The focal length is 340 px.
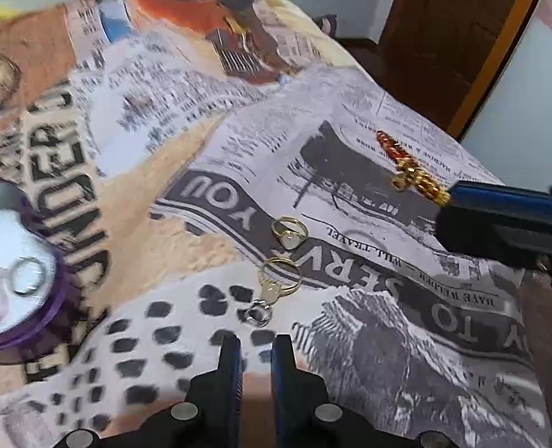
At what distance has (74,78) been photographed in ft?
0.856

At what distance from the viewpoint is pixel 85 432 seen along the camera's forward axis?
5.9cm

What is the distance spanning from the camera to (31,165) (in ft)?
0.633

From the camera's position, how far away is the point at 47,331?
0.429ft

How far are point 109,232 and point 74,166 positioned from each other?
6.5 cm

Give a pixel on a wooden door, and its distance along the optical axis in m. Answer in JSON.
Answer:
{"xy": [464, 3], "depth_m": 1.319}

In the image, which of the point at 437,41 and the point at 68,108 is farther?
the point at 437,41

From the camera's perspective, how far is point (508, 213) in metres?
0.089

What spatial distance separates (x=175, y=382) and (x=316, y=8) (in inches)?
76.69

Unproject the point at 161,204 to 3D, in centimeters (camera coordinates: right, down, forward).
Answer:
(-5.8, -1.1, 16.9)

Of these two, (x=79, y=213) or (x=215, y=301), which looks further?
(x=79, y=213)

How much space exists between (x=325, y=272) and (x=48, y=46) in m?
0.563

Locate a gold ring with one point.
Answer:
(290, 232)

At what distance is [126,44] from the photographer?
12.56 inches

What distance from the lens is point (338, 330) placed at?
0.133 meters

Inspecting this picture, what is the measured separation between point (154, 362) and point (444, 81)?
201.7 centimetres

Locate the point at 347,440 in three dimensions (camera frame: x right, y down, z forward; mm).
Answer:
(17, 48, 64)

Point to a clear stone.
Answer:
(272, 286)

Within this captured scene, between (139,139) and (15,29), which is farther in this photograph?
(15,29)

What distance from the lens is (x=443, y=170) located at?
0.266m
